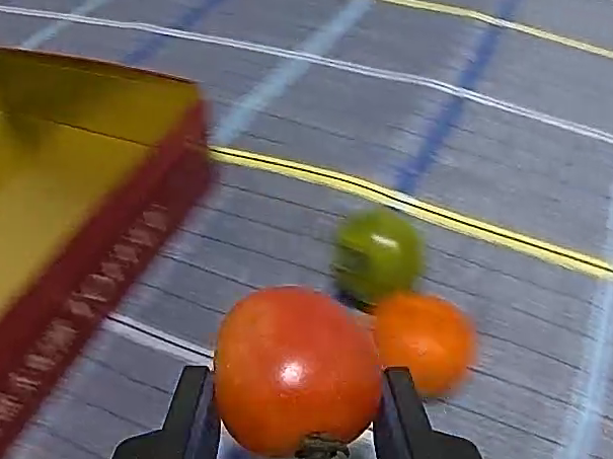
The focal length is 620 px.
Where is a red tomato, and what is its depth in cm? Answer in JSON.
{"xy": [295, 363], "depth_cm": 10.4}
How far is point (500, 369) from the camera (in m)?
0.216
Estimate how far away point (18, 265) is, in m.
0.264
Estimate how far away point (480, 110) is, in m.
0.335
